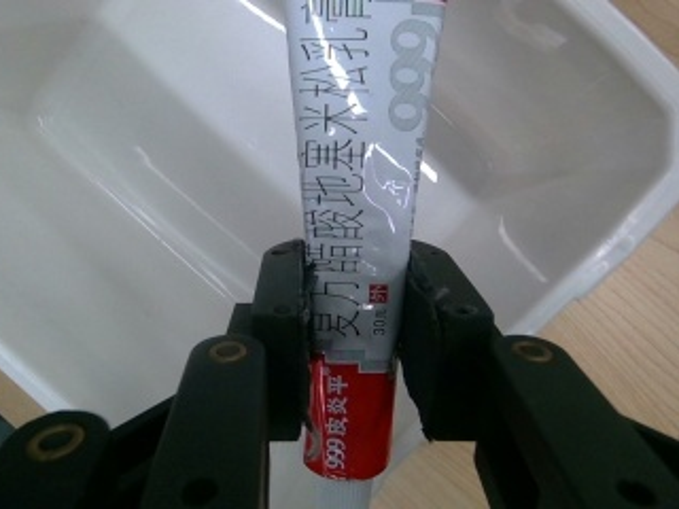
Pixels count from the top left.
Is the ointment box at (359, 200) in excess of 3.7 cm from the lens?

yes

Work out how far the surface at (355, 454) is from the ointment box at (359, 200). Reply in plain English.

I'd say 5.7 cm.

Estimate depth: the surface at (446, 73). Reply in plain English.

Looks like 22.6 cm.

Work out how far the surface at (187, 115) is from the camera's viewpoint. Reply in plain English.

24.2 cm or so.

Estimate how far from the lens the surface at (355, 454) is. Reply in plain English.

I'd say 10.3 cm.

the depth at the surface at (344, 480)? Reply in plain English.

Its depth is about 10.6 cm.

